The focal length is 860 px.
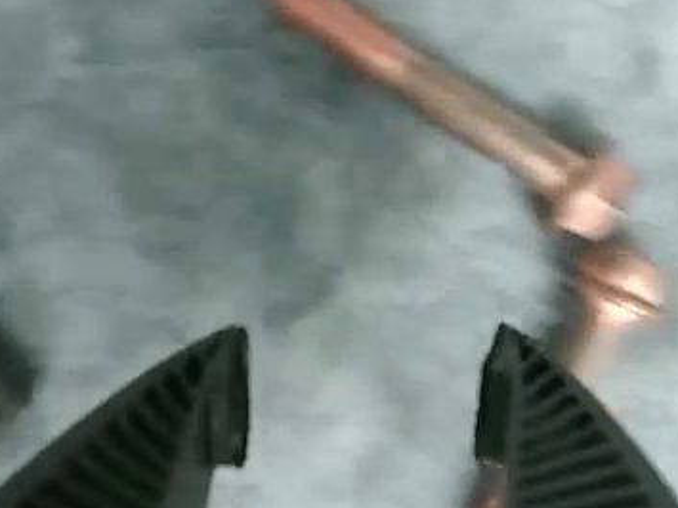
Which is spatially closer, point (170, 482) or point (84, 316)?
point (170, 482)

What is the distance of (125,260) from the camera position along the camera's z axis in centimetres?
15.5

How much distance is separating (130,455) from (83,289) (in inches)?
2.42

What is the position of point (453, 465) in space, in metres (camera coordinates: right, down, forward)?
(0.021, 0.039, 0.162)

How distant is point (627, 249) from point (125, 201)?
0.093 m

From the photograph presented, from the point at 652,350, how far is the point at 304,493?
0.228 ft

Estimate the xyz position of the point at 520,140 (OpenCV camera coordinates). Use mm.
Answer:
(32, -20, 153)

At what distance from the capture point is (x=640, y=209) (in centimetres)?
16.3

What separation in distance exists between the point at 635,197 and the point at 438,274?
0.131 ft

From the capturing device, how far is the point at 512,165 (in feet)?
0.510

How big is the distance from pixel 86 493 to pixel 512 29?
11.1cm

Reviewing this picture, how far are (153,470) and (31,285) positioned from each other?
6.7cm

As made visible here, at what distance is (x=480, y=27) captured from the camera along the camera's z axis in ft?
0.521

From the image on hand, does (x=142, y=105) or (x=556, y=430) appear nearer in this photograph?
(x=556, y=430)

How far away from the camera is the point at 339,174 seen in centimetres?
15.8

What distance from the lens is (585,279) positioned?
0.155 metres

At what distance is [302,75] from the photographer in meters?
0.157

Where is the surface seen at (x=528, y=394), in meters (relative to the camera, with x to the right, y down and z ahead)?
(0.024, 0.018, 0.111)

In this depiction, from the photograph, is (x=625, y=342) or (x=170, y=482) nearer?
(x=170, y=482)

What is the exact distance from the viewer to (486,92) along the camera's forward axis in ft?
0.523

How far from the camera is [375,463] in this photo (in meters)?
0.160
